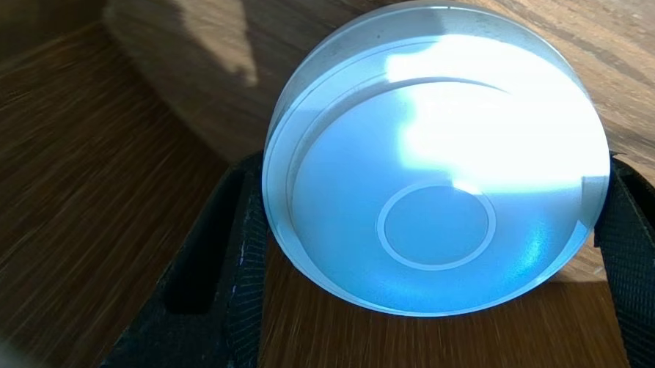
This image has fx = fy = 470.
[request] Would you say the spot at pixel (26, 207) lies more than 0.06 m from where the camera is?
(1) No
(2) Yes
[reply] 2
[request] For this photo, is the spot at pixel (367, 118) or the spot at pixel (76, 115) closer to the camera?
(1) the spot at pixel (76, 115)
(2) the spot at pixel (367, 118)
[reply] 2
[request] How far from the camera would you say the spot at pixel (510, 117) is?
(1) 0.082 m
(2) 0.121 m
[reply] 1
